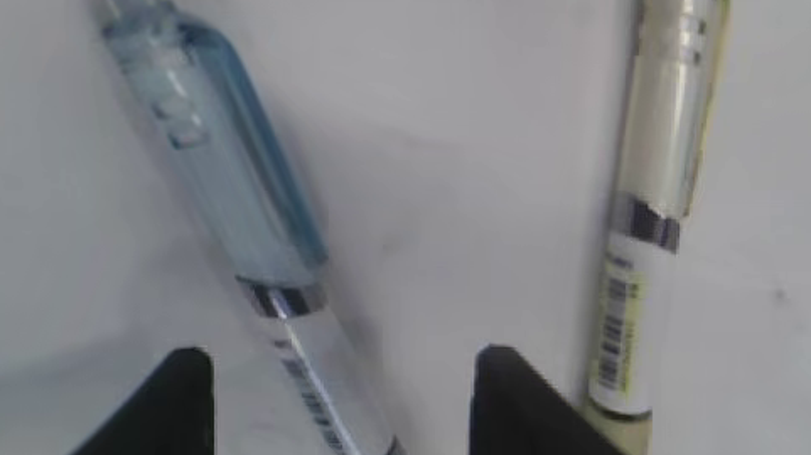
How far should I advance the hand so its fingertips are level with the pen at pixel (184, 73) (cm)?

1.4 cm.

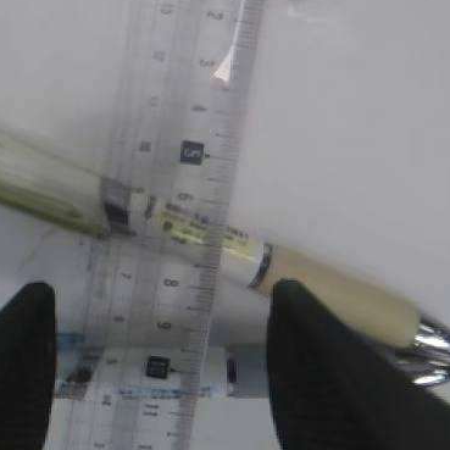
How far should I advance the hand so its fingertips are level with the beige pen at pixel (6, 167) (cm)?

3.2 cm.

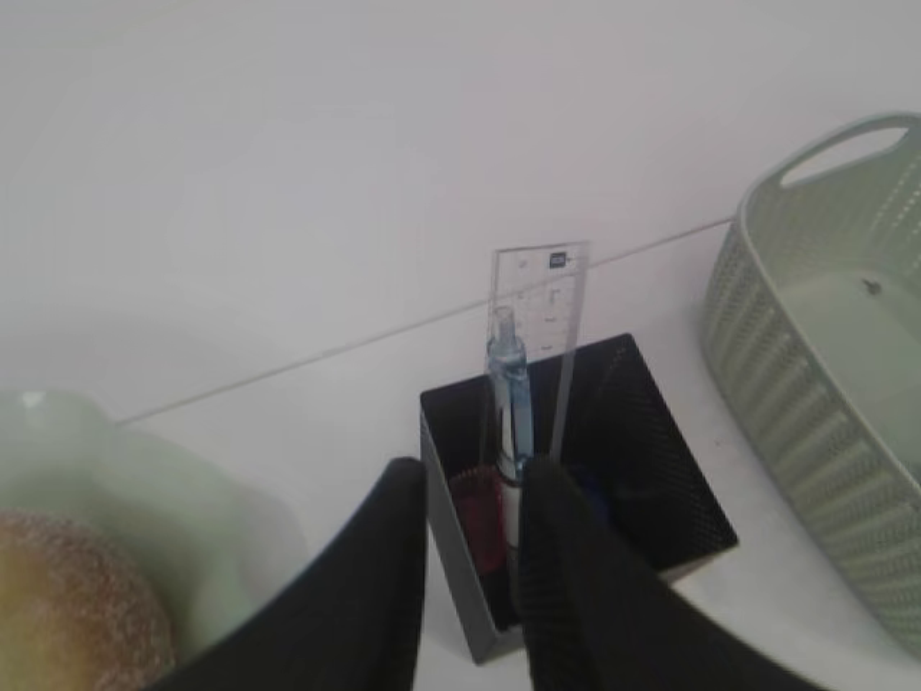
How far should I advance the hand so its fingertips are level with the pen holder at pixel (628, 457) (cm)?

11.5 cm.

